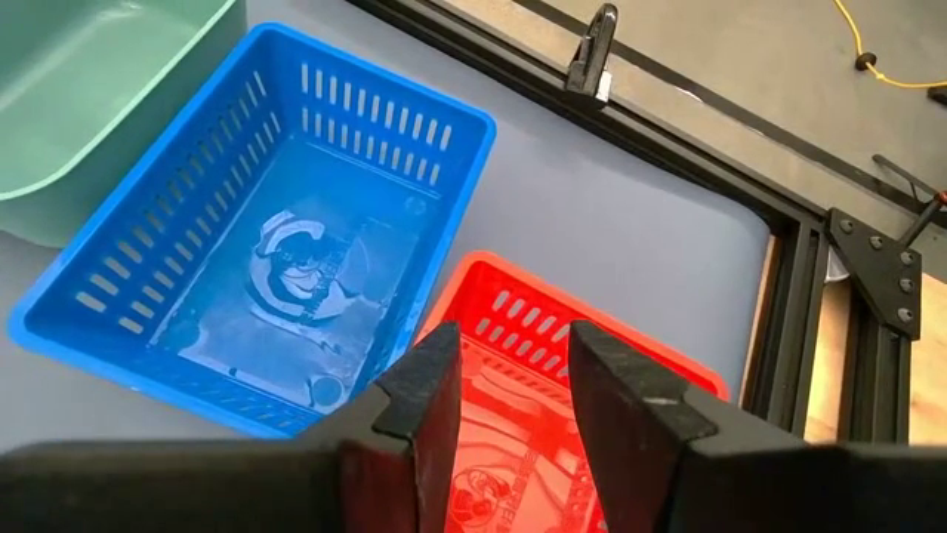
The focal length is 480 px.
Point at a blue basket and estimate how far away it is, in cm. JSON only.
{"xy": [231, 293], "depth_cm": 21.1}
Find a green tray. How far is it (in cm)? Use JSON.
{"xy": [107, 59], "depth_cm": 24.1}
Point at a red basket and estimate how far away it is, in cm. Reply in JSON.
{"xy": [521, 487], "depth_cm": 20.4}
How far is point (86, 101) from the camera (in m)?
0.23
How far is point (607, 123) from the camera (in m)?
0.29
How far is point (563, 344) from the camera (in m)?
0.20
